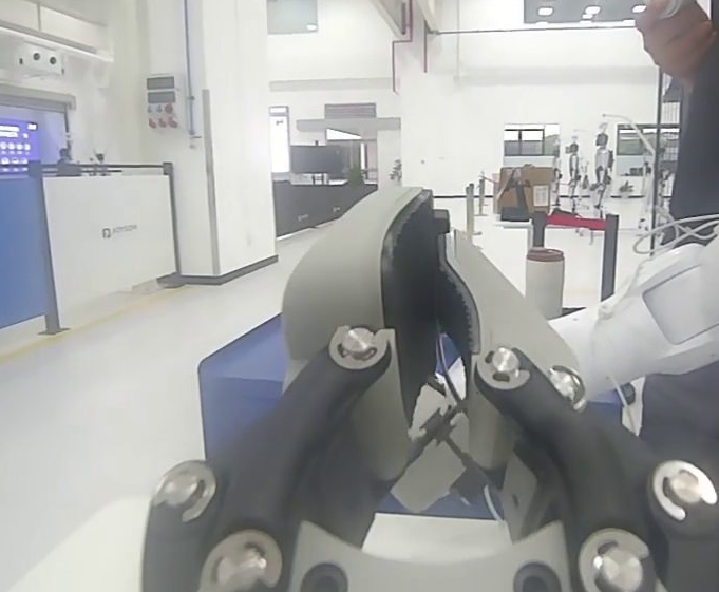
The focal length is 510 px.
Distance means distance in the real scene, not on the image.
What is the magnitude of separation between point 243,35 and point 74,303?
3.015 meters

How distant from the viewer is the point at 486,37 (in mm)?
7534

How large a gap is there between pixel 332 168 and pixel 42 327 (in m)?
4.527

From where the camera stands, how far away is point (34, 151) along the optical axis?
5885 millimetres

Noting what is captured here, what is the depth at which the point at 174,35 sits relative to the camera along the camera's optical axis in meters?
4.522

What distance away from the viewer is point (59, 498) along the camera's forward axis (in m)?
1.920

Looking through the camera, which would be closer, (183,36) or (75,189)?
(75,189)

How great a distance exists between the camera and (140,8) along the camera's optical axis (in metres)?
4.529

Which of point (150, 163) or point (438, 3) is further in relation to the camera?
point (438, 3)

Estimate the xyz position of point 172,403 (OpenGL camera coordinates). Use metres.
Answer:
(-0.868, -0.499, -2.587)

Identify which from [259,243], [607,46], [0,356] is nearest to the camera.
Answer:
[0,356]

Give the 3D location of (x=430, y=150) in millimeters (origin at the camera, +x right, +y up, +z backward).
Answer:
(1136, 2367, -8009)

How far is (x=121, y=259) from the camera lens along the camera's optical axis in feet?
14.392

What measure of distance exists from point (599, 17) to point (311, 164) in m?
5.075

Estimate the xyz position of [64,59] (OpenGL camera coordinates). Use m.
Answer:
(-3.501, 2.798, -6.174)

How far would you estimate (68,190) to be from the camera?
12.509 ft

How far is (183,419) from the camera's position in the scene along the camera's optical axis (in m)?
2.406

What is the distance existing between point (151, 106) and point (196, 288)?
5.592ft

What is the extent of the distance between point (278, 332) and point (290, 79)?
7789 millimetres

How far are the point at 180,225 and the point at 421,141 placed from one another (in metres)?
4.435

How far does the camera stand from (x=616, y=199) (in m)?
6.707

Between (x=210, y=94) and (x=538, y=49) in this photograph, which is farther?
(x=538, y=49)

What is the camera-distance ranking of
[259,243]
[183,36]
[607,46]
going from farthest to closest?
[607,46] > [259,243] > [183,36]
